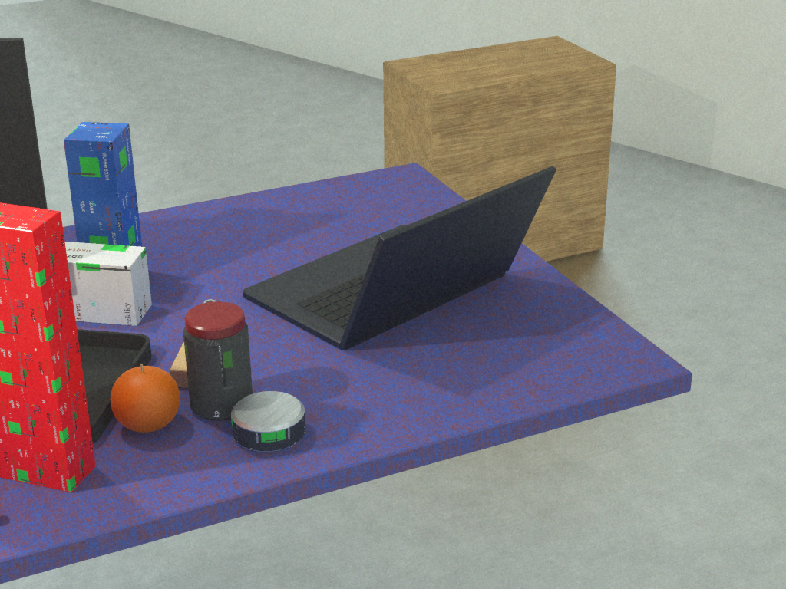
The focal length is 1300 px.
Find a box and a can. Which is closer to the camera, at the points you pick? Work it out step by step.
Box: at (103, 184), depth: about 176.8 cm
Can: at (268, 421), depth: about 148.0 cm
Depths: 148.0 < 176.8
Closer to the camera: can
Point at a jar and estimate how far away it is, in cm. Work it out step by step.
Pixel: (216, 359)
Edges: (213, 301), (222, 419)
Apparent size = sqrt((222 - 213)^2 + (419 - 301)^2) = 118 px
True size: about 13.9 cm
Depth = focal length * true size / apparent size = 1300 * 13.9 / 118 = 153.1 cm
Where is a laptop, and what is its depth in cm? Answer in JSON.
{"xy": [406, 267], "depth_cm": 164.3}
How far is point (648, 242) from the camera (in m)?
3.539
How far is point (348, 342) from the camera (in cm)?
168.1
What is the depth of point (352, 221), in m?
2.053
